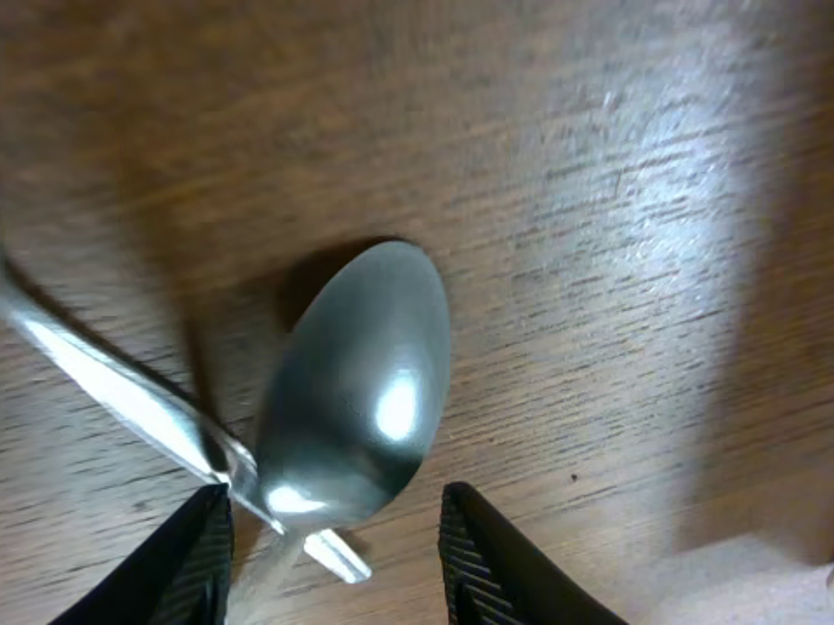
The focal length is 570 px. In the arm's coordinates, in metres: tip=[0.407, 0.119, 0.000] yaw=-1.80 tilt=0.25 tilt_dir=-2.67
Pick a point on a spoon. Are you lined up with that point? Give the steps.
Spoon: at (357, 398)
Where the gripper would land: (335, 513)
Error right in the image ≈ 0.003 m
Error up in the image ≈ 0.027 m
Image right, in the arm's axes = (cos(yaw), sin(yaw)) = (cos(-1.80), sin(-1.80)) = (-0.227, -0.974)
Image up, in the arm's axes = (-sin(yaw), cos(yaw)) = (0.974, -0.227)
Move = error right · image right + error up · image up = 0.003 · (-0.227, -0.974) + 0.027 · (0.974, -0.227) = (0.026, -0.009) m
Target = tip + move = (0.407, 0.119) + (0.026, -0.009) = (0.433, 0.110) m
Length of the move = √(0.026² + (-0.009)²) = 0.028 m
Lined up (within 0.02 m)? 0.028 ≥ 0.02, so no
